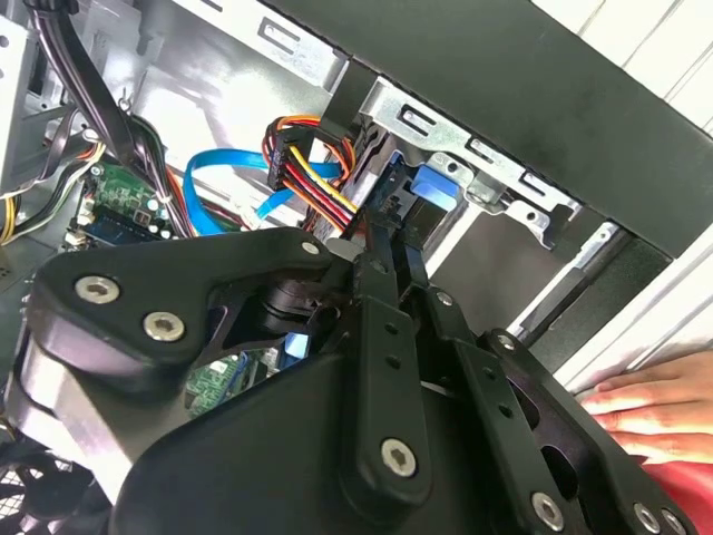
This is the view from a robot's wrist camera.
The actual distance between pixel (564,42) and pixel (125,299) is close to 5.0 in.
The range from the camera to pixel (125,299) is 2.7 in.
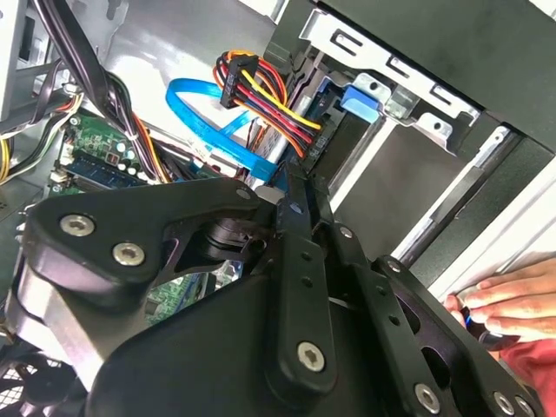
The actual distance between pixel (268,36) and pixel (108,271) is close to 10.5 in.
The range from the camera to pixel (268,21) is 10.8 in.
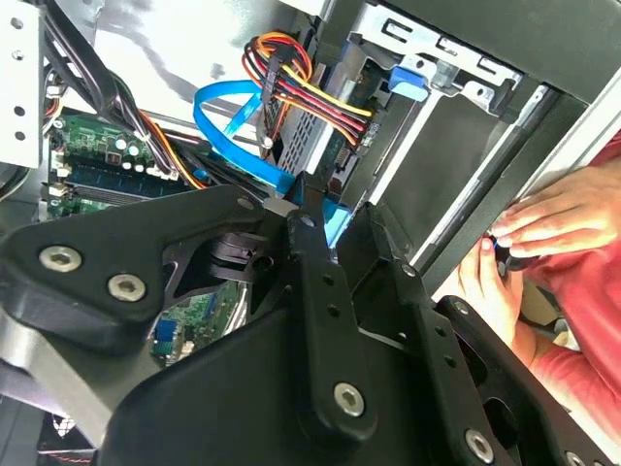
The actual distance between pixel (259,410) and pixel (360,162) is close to 6.0 in.
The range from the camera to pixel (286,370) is 2.8 in.
